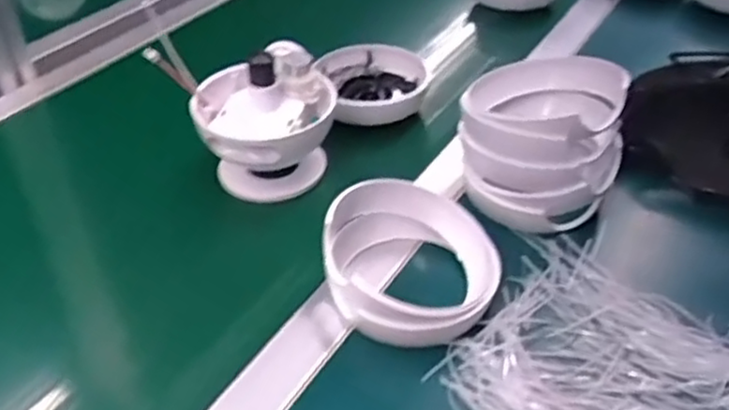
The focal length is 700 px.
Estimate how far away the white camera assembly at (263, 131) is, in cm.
60.2
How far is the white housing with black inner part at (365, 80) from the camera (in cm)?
70.1
